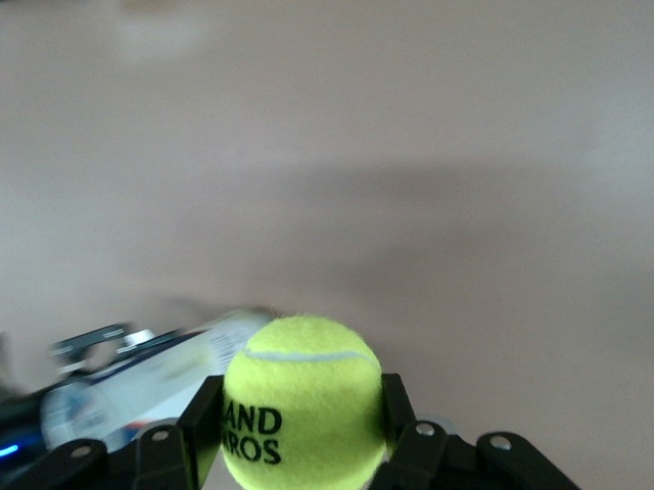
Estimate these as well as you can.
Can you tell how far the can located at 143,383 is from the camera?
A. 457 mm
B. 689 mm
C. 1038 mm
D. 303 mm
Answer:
D
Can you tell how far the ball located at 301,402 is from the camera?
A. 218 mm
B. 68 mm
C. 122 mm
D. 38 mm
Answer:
C
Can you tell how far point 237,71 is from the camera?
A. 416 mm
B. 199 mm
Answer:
A
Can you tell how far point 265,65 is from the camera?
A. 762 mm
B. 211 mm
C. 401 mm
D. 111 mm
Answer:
C
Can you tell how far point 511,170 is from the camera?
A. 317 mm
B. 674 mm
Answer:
A
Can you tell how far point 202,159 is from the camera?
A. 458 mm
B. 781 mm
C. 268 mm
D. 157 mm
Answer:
A
